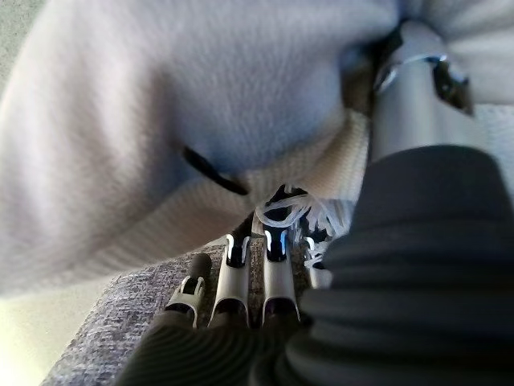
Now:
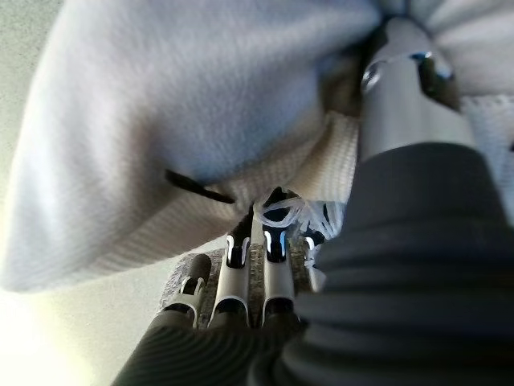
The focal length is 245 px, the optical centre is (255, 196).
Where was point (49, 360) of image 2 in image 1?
[5, 370]
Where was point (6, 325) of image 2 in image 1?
out of view
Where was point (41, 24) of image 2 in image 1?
[11, 27]
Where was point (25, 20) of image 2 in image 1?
out of view
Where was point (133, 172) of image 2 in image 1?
moved
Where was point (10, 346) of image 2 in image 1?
out of view
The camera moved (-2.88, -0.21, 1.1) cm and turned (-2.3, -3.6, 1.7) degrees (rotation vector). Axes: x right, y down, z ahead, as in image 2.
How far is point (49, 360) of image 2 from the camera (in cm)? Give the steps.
Same point in image 1: (5, 370)
Lens distortion: too large to triangulate
Estimated depth ≈ 59.6 cm
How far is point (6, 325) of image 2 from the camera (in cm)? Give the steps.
Same point in image 1: out of view, so can't triangulate
Estimated depth ≈ 54.3 cm
